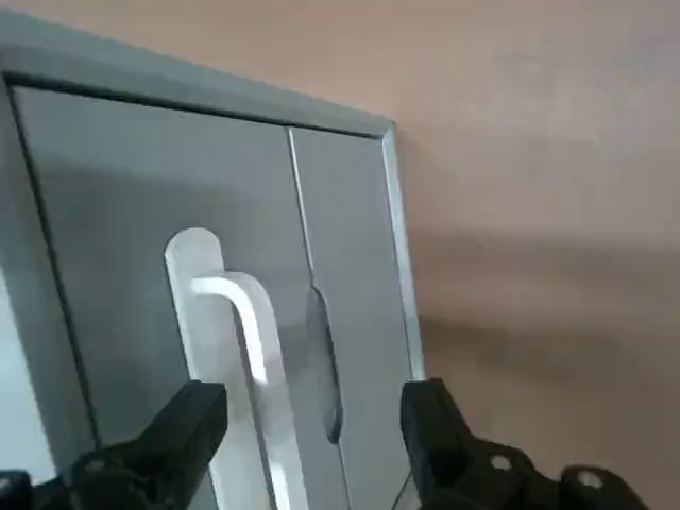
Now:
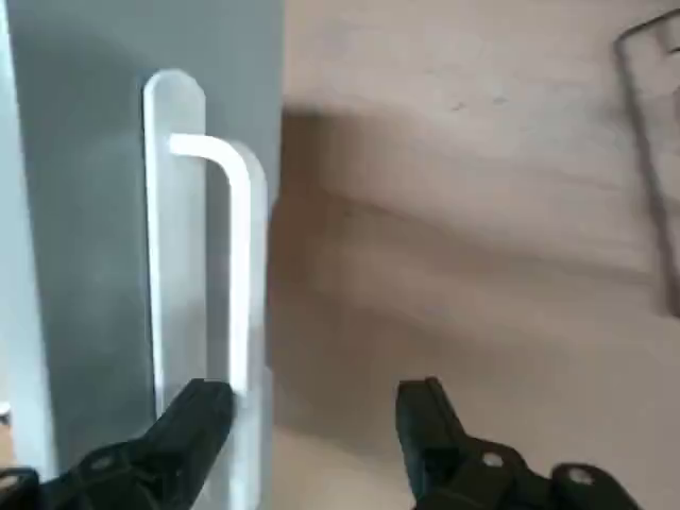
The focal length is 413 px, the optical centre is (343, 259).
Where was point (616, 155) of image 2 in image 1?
out of view
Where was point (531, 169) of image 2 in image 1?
out of view
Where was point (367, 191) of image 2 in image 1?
out of view
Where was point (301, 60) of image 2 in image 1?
[597, 92]
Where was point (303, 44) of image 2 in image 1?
[599, 73]
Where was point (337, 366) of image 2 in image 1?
out of view
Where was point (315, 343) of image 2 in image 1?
[657, 434]
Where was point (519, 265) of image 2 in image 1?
out of view
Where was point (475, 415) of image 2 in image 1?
out of view
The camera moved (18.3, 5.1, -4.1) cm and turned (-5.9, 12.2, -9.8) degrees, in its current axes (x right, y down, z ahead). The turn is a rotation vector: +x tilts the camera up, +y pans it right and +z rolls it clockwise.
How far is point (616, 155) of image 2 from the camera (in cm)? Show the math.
Same point in image 1: out of view, so can't triangulate
Estimated depth: about 31.5 cm
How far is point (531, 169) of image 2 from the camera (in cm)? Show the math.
Same point in image 1: out of view, so can't triangulate
Estimated depth: about 33.4 cm
